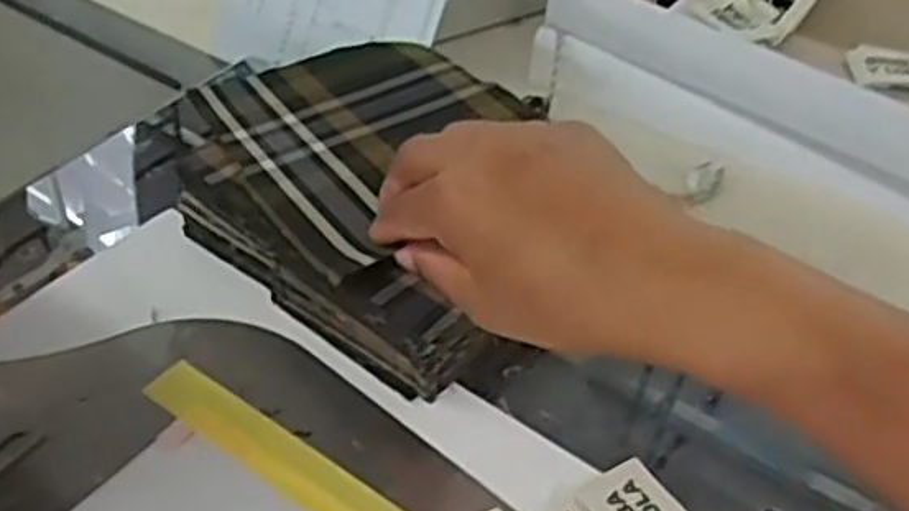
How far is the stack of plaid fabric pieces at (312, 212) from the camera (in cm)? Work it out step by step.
Edge pixels: (179, 115), (535, 115)
Actual size ~ 18.0 cm
Apparent size = 535 - 179 = 356 px
Focal length ~ 980 px
Depth = focal length * actual size / apparent size = 980 * 18.0 / 356 = 49.6 cm
